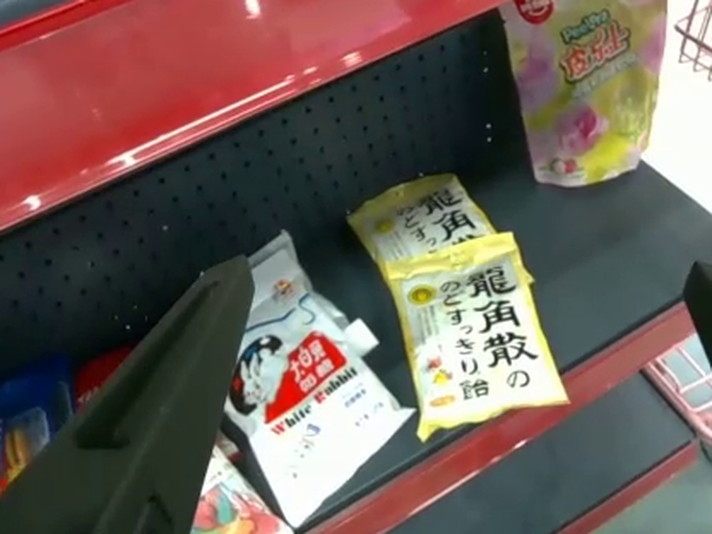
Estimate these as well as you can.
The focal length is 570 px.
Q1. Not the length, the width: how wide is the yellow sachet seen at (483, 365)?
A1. Looks like 12.2 cm.

